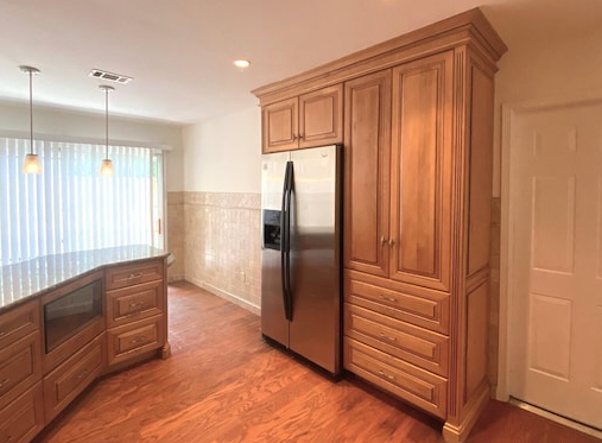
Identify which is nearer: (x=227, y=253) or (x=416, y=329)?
(x=416, y=329)

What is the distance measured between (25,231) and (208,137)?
249cm

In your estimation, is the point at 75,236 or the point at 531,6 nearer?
the point at 531,6

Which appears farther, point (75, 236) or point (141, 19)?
point (75, 236)

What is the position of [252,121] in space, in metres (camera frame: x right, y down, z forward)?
(-0.60, -1.23, 3.86)

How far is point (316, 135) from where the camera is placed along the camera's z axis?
2.62 m

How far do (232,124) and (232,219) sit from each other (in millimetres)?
1259

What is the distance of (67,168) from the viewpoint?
3974mm

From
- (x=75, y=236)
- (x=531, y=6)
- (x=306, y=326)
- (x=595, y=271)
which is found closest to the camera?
(x=531, y=6)

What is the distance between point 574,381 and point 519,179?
1368mm

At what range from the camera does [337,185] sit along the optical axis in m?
2.44

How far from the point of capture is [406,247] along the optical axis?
2.15 metres

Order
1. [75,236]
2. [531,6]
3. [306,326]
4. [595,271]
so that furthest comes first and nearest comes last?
[75,236] > [306,326] > [595,271] > [531,6]

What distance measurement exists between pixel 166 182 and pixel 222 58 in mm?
3120

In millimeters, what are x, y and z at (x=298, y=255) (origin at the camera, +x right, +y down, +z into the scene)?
(-26, 284, 2753)

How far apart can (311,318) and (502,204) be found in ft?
5.51

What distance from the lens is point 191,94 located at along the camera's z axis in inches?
129

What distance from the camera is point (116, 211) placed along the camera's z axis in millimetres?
4491

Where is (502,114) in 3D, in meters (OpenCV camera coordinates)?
(1.39, -0.75, 2.25)

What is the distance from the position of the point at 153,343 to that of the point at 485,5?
337 centimetres

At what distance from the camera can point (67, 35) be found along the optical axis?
1.94 meters

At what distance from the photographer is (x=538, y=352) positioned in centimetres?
234

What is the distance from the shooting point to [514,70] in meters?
2.20
